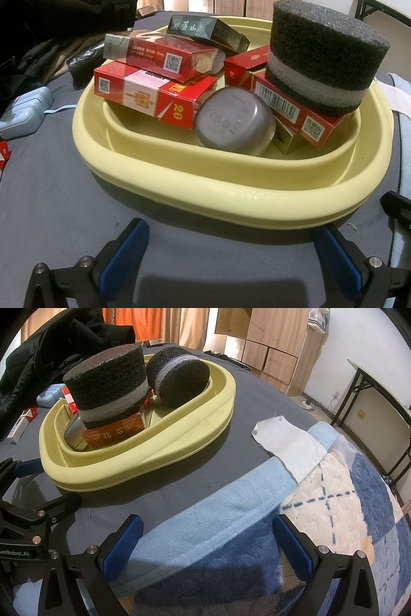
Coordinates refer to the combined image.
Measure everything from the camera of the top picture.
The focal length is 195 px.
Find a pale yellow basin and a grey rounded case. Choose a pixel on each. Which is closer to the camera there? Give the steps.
Pale yellow basin: at (232, 190), depth ≈ 8.0 cm
Grey rounded case: at (235, 121), depth ≈ 10.7 cm
Depths: 8.0 < 10.7
Closer to the camera: pale yellow basin
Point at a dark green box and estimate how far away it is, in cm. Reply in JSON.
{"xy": [207, 30], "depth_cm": 12.3}
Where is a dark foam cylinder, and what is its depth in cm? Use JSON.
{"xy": [324, 57], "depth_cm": 7.2}
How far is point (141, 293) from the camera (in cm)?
8.4
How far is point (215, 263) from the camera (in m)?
0.097
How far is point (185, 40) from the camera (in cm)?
13.1
